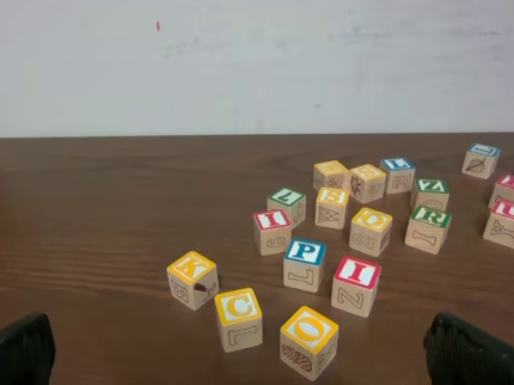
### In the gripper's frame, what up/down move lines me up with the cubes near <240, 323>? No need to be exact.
0.12 metres down.

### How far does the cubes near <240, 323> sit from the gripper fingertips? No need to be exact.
0.18 metres.

